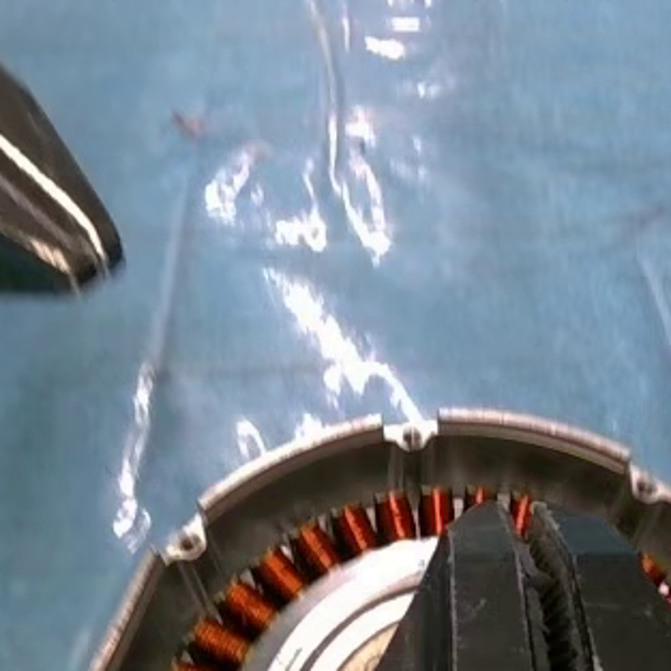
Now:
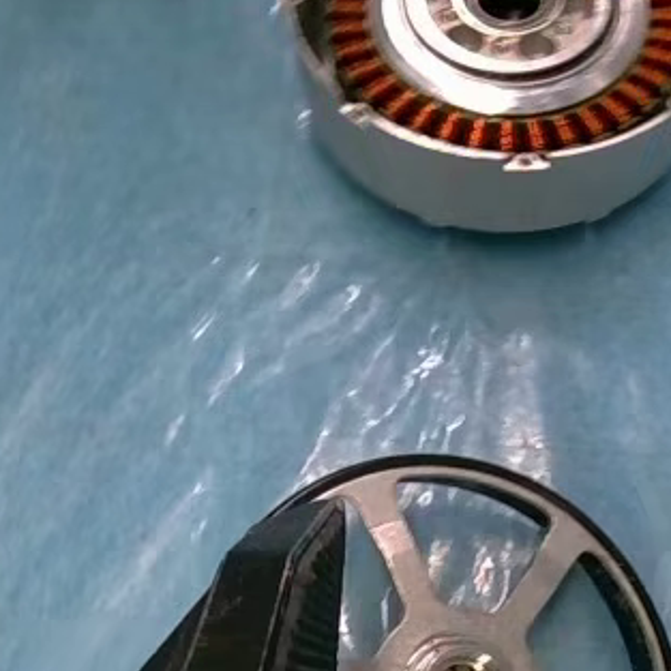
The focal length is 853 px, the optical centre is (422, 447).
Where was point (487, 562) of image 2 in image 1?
out of view
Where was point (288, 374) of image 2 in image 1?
out of view
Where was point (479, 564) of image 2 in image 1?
out of view
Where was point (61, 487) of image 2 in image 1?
out of view
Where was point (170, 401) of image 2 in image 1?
out of view
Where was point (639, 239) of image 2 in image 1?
out of view
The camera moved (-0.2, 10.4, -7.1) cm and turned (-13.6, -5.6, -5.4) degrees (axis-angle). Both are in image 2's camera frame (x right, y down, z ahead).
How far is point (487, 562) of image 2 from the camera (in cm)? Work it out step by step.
In image 1: out of view, so can't triangulate
Depth ≈ 16.1 cm
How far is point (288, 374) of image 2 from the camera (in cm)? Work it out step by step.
In image 1: out of view, so can't triangulate
Depth ≈ 18.1 cm
